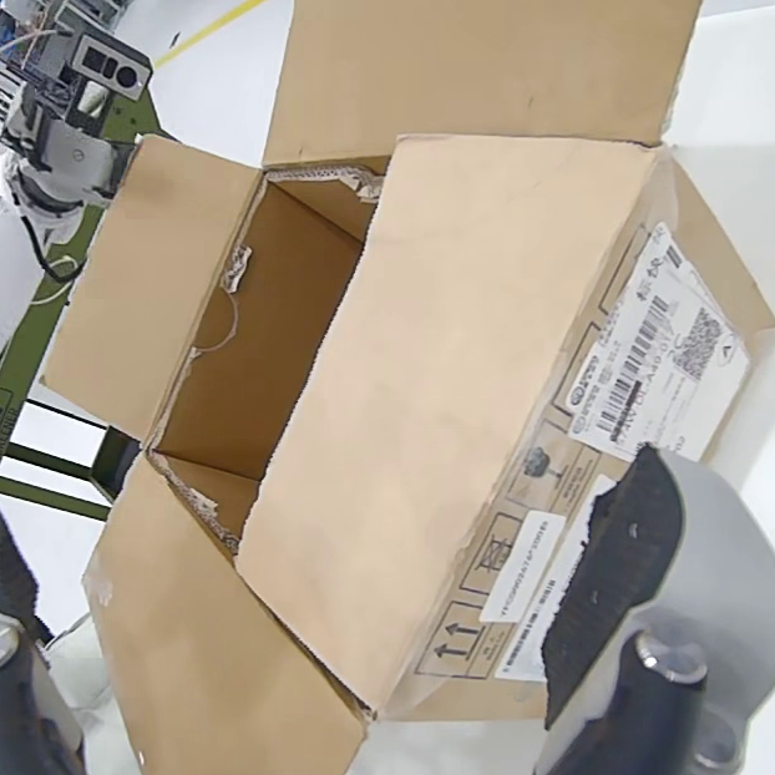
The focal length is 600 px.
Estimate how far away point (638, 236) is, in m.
0.213
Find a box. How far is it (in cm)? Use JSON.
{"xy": [358, 348], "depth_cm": 28.6}
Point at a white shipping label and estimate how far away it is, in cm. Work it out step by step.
Position in the image: (662, 375)
Endpoints: (619, 457), (707, 286)
Apparent size = sqrt((707 - 619)^2 + (457 - 286)^2) = 192 px
Actual size ≈ 8.3 cm
Distance = focal length * actual size / apparent size = 600 * 8.3 / 192 = 25.9 cm
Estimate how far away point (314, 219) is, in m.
0.465
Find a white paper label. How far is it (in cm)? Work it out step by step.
Position in the image: (523, 567)
Endpoints: (498, 622), (550, 513)
Apparent size = sqrt((550 - 498)^2 + (622 - 513)^2) = 121 px
Actual size ≈ 5.1 cm
Distance = focal length * actual size / apparent size = 600 * 5.1 / 121 = 25.3 cm
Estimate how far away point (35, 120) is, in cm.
44.7
